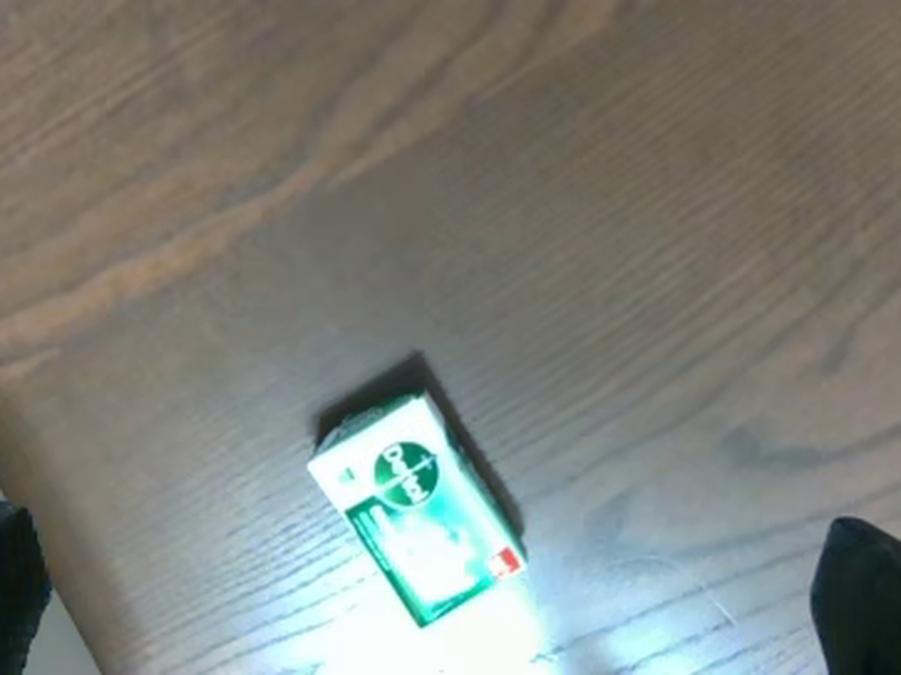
Is the green packet less than 10 centimetres from the gripper's fingertips? True or false?

false

